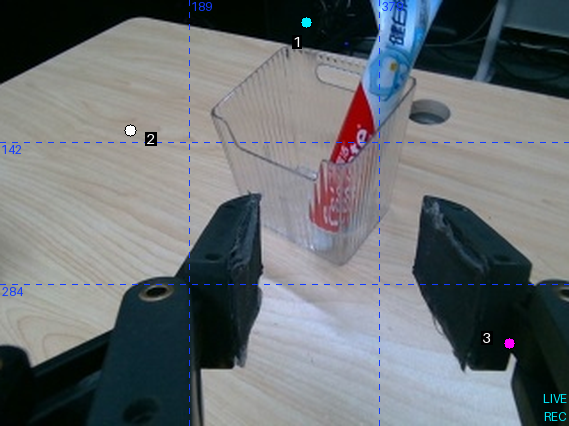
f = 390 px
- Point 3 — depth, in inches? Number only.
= 2.9
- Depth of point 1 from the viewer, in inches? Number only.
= 65.7
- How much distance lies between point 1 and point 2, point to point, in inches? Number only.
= 57.1
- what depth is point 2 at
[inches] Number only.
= 17.7
